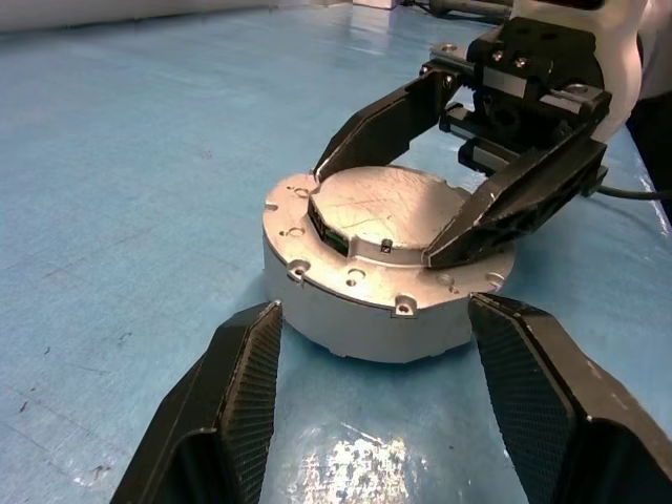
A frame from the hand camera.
The distance from the camera to the surface at (239, 301) is 167 mm.
The distance between the lens and the surface at (362, 481) is 117 mm.
The surface at (239, 301) and the motor housing near (357, 320) are 62 mm apart.
The camera sees the motor housing near (357, 320) at a depth of 125 mm.
The z-distance from the camera to the surface at (531, 108) is 154 mm.
In this photo, of the surface at (107, 368) and the surface at (228, 208), the more distant one is the surface at (228, 208).
The direct distance between the surface at (531, 108) and the surface at (290, 486) works out to 153 mm.
